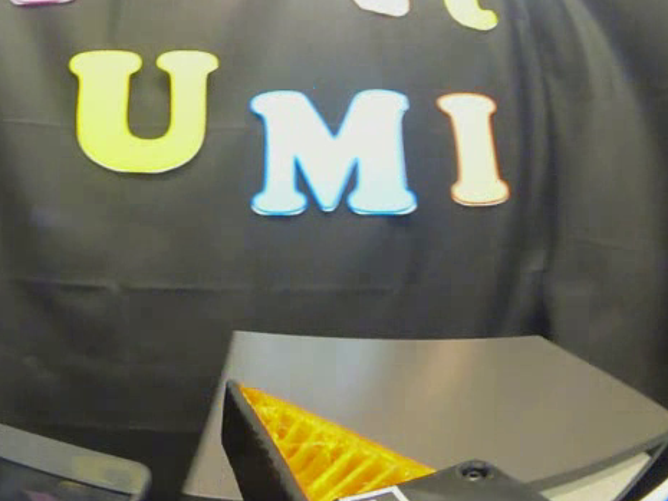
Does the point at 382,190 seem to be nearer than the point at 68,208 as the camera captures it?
No

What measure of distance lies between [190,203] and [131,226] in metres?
0.124

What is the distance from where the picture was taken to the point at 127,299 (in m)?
0.792

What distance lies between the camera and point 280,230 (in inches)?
35.41

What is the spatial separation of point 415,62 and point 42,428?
119.6cm

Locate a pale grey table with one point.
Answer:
[451,394]

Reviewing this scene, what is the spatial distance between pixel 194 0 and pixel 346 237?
0.651m

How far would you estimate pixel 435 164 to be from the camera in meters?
0.987

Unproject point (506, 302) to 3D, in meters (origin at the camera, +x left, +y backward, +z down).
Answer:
(-0.443, -1.069, 0.148)

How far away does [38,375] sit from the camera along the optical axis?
71.5 centimetres

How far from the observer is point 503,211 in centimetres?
105.2

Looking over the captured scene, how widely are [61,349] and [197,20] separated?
0.822m

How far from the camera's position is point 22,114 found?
26.59 inches

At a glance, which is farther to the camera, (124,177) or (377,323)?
(377,323)

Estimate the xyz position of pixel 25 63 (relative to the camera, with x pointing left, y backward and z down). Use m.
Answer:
(0.562, -0.668, -0.419)

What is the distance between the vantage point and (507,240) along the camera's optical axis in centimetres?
105.9

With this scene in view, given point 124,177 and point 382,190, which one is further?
point 382,190

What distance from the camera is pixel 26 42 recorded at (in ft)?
2.188
